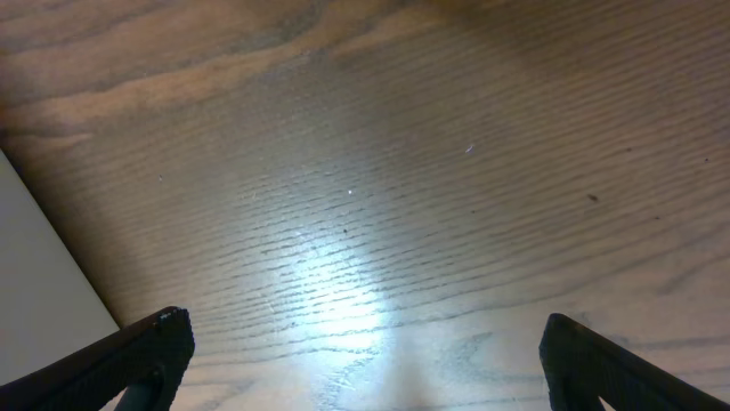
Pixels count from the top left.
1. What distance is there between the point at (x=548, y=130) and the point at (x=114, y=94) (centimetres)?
About 23.0 cm, straight-line.
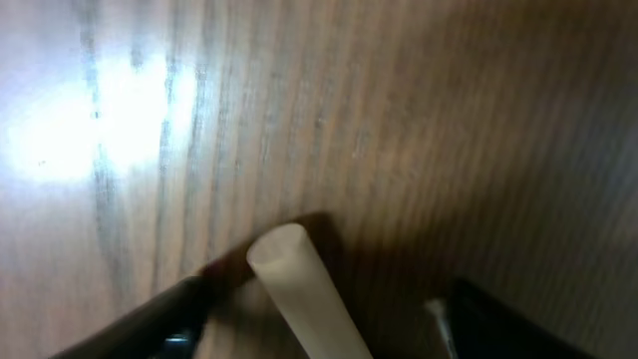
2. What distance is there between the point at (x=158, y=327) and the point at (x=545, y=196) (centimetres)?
About 10.5 cm, straight-line.
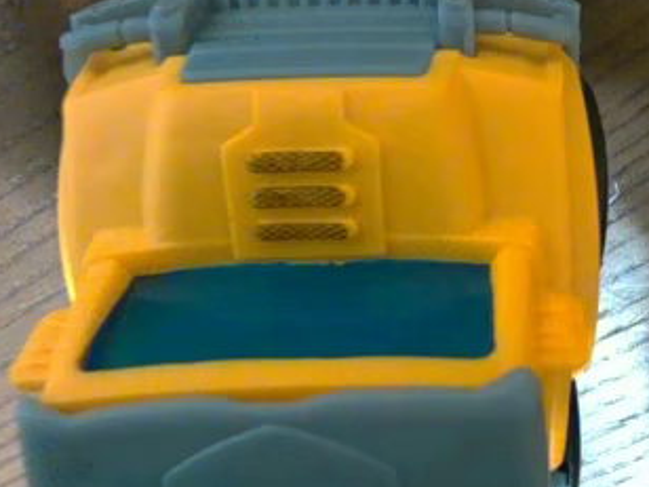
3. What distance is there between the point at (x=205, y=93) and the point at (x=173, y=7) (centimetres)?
About 1.4 cm, straight-line.
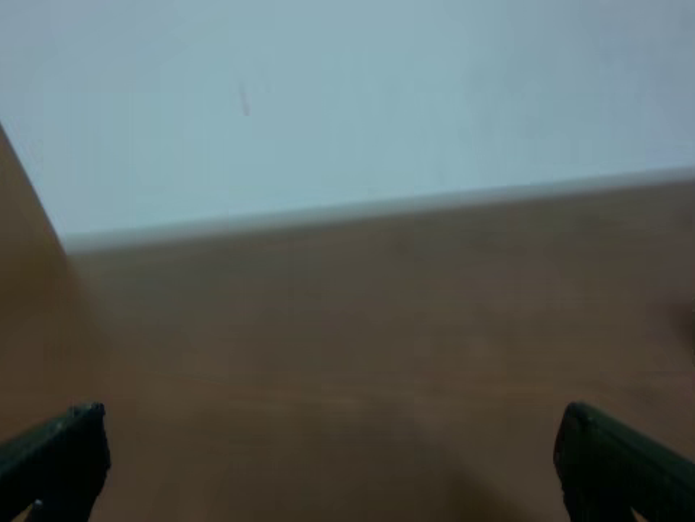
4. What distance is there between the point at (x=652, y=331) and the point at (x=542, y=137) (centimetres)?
About 27.3 cm, straight-line.
